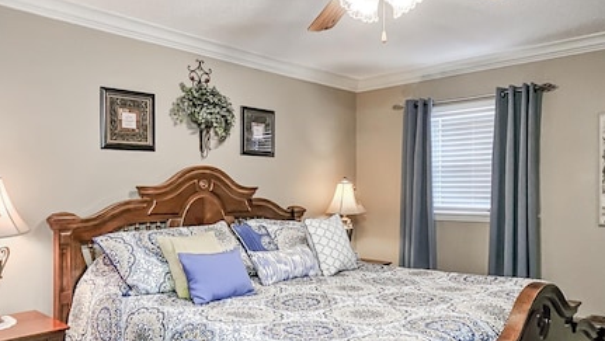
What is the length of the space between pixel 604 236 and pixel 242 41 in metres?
3.02

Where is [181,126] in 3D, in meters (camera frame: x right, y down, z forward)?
(-0.89, -0.32, 3.55)

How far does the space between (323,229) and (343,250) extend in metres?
0.21

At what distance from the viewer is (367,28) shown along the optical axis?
11.5ft

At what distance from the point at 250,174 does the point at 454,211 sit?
1.86m

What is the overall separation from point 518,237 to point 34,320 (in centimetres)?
343

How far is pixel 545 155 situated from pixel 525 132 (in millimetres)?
235

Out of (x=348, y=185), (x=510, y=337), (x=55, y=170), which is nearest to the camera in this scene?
(x=510, y=337)

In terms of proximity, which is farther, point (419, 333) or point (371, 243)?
point (371, 243)

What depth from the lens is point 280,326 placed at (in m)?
2.00

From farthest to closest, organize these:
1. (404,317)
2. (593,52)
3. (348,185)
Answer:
1. (348,185)
2. (593,52)
3. (404,317)

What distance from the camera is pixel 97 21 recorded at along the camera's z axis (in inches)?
120

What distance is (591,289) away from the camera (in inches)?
147

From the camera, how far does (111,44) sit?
3.16m

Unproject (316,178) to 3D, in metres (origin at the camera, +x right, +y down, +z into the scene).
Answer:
(0.13, 0.09, 4.69)

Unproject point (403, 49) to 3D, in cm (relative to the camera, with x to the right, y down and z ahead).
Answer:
(80, -96, 405)

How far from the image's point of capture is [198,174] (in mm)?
3558

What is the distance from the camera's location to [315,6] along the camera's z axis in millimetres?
3039

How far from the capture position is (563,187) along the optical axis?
12.8 ft

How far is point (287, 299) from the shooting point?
253cm

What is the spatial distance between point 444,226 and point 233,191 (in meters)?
1.99

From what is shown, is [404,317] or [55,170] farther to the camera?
[55,170]

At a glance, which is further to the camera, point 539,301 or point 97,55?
point 97,55
